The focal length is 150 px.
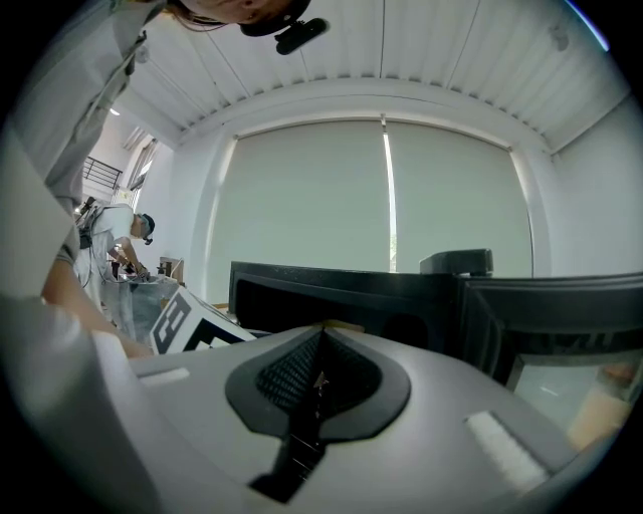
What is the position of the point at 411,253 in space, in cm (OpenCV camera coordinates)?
(66.6, 0.2, 104.8)

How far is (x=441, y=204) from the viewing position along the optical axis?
103.4cm

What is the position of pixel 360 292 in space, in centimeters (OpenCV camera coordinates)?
(3.5, 3.7, 13.9)

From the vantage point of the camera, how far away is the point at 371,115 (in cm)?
118.0

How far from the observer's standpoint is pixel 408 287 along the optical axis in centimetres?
11.3

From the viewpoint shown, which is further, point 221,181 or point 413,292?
point 221,181

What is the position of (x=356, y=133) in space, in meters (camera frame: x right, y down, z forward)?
(0.321, -1.162, 1.223)

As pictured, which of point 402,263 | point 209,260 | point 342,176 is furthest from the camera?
point 209,260

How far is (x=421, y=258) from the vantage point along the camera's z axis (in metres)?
1.03

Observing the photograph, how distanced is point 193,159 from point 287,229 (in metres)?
1.66

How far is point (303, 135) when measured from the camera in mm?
1320

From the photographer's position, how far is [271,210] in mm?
1288

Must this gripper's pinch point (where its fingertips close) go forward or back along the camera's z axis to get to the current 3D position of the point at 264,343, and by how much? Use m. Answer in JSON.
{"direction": "back", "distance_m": 0.033}

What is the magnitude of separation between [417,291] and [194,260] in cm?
176.6

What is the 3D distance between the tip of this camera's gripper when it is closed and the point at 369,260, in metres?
1.05

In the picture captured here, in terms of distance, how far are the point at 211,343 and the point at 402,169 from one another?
1.51 metres

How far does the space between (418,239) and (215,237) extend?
1.88 meters

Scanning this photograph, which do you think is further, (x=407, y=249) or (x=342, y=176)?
(x=342, y=176)

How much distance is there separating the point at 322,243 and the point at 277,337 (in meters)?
1.10

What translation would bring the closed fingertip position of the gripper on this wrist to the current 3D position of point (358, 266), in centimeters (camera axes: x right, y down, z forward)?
(27.0, 4.6, 100.5)

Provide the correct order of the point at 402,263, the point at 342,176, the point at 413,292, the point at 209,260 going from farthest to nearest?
the point at 209,260
the point at 342,176
the point at 402,263
the point at 413,292

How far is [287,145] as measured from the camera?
1340 mm

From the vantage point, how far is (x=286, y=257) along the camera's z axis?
122.0 cm

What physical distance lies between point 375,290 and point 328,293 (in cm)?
5.1

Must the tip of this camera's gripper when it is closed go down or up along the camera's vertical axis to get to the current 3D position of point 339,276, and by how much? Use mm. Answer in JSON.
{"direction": "up", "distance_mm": 29}

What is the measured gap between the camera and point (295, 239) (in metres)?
1.22
